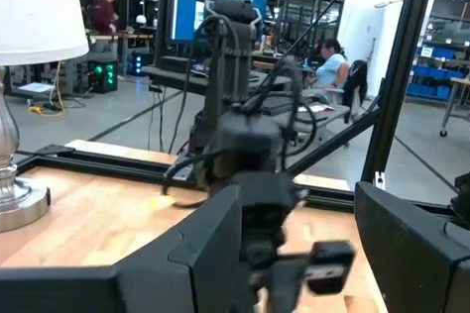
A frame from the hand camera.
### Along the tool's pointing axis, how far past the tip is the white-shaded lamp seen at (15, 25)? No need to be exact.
0.31 m

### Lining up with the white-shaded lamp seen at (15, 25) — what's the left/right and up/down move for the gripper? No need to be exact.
Left by 0.31 m, up by 0.05 m

